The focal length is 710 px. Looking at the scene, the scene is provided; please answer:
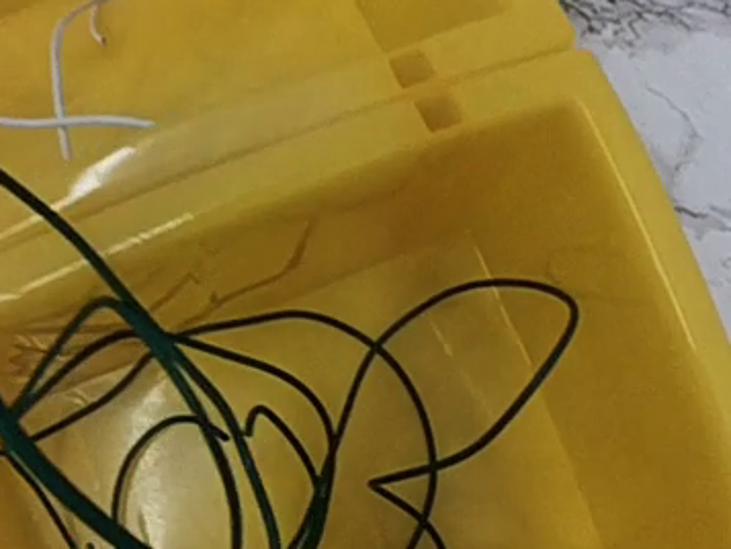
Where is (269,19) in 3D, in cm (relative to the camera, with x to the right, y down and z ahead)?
(-2.8, -7.7, 20.3)

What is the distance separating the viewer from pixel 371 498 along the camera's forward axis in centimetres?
17.5

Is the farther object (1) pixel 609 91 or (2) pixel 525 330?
(2) pixel 525 330

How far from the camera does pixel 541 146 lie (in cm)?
13.1

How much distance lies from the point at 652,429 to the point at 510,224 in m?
0.056

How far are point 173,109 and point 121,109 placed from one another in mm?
15

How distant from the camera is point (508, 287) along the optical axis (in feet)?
0.595

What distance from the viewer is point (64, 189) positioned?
10.7 cm

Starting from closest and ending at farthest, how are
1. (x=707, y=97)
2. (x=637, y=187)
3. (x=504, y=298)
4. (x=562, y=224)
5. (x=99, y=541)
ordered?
1. (x=637, y=187)
2. (x=562, y=224)
3. (x=99, y=541)
4. (x=504, y=298)
5. (x=707, y=97)

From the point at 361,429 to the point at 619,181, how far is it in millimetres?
93

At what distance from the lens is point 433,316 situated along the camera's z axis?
0.187 meters

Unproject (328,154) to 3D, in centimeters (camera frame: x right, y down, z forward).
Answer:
(-0.6, -1.9, 11.3)

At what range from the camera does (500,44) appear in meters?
0.123

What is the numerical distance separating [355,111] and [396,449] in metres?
0.096

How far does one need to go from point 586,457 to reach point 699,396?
6.1 centimetres

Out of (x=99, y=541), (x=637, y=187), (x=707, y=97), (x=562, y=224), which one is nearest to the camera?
(x=637, y=187)

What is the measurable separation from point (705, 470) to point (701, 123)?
5.50 inches

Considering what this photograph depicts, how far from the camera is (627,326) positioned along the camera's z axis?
131 millimetres

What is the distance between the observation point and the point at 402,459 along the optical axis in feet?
0.584

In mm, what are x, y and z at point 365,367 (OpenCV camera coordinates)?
(0, 24, 180)

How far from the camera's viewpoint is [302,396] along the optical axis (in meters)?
0.178

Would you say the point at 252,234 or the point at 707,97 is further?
the point at 707,97

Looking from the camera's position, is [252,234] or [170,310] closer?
[252,234]
